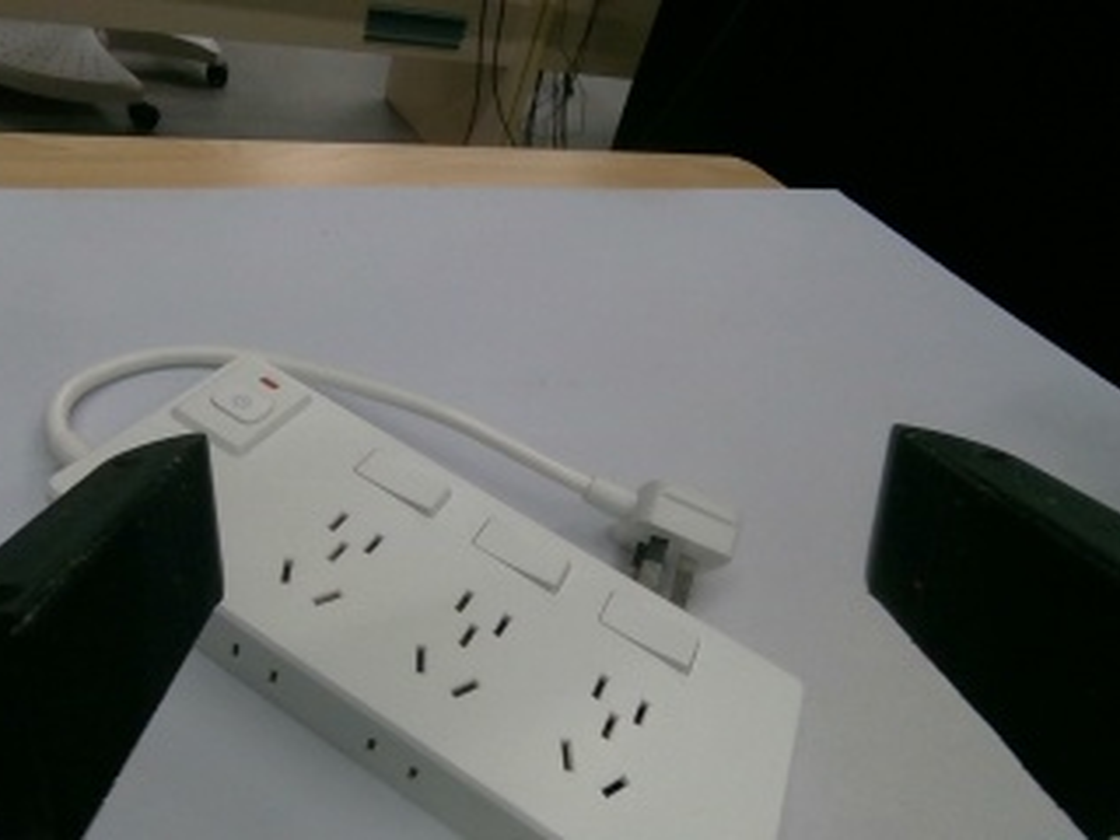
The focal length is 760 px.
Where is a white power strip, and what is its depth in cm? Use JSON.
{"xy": [561, 712], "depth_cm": 19.9}
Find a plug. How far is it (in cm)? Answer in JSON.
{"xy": [680, 530], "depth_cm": 25.1}
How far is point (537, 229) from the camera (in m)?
0.45
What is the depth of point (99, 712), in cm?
7.1
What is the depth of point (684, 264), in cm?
46.7
